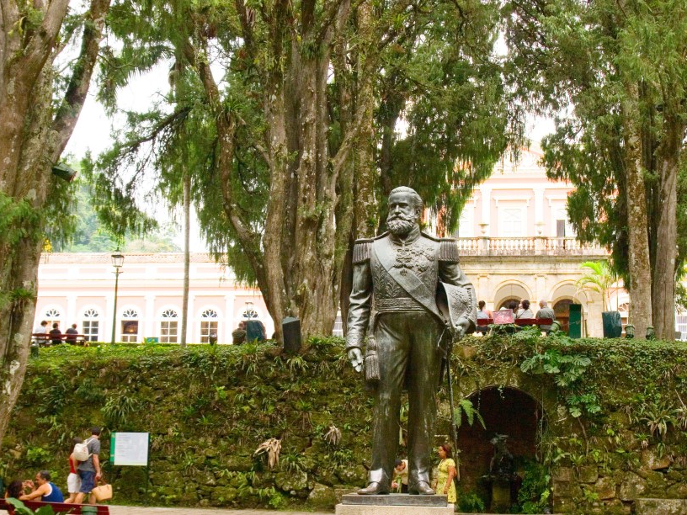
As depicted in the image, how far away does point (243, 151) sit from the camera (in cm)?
2069

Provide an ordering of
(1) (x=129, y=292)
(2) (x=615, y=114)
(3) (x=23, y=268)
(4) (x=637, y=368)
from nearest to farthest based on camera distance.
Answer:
(3) (x=23, y=268) → (4) (x=637, y=368) → (2) (x=615, y=114) → (1) (x=129, y=292)

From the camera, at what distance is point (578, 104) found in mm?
19728

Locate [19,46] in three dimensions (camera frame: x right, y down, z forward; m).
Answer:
(-3.67, -2.39, 11.54)

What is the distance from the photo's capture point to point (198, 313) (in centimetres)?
4161

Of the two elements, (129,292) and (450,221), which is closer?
(450,221)

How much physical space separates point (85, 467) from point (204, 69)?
20.0 feet

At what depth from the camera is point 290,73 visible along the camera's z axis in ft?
55.8

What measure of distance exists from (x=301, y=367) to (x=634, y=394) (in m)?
4.93

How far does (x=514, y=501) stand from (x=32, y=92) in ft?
32.2

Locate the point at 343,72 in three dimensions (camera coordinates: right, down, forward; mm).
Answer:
(-7, -3153, 17438)

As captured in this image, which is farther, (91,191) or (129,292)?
(129,292)

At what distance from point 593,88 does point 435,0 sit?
392cm

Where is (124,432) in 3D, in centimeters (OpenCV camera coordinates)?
(-330, 264, 1537)

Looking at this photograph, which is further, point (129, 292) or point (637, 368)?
point (129, 292)

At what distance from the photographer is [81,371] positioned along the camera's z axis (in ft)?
53.2

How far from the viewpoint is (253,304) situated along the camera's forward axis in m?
39.9

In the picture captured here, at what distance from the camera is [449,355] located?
25.5ft

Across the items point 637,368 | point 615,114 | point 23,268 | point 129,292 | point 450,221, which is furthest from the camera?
point 129,292

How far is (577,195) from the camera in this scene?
869 inches

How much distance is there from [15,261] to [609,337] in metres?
10.1

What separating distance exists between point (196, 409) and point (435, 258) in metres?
8.78

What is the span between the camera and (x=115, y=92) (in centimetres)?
1641
